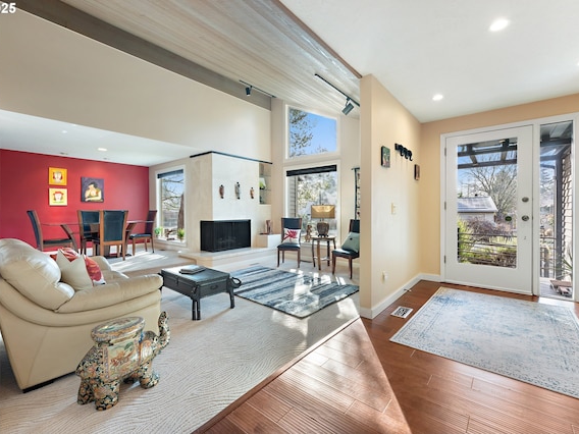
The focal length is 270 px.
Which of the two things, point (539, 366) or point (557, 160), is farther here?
point (557, 160)

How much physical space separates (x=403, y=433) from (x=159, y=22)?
456 centimetres

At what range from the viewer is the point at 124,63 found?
14.5 ft

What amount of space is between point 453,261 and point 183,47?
204 inches

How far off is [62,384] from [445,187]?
490 centimetres

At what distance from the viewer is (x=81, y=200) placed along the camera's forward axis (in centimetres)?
642

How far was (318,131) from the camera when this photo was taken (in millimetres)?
6395

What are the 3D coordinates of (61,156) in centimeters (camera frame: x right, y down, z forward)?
(-494, -132, 606)

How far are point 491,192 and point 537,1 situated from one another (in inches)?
102

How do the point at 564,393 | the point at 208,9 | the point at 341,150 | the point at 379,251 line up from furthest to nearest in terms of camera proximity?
1. the point at 341,150
2. the point at 379,251
3. the point at 208,9
4. the point at 564,393

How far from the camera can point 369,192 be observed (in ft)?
9.81

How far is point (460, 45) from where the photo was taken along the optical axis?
240 centimetres

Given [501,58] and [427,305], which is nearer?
[501,58]

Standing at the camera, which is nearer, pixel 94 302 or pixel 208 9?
pixel 94 302

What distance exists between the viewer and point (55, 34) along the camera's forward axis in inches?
149

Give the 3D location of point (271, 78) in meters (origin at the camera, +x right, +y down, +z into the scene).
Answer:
(-0.27, -2.13, 4.23)

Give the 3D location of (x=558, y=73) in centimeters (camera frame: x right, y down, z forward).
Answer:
(288, -153, 286)

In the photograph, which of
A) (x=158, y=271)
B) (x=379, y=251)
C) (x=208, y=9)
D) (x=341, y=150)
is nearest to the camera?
(x=208, y=9)

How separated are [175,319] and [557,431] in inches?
122

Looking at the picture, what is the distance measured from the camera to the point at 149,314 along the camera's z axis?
233 cm

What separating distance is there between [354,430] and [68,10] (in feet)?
20.0

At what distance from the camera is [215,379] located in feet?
6.36

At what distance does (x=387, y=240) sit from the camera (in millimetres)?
3397
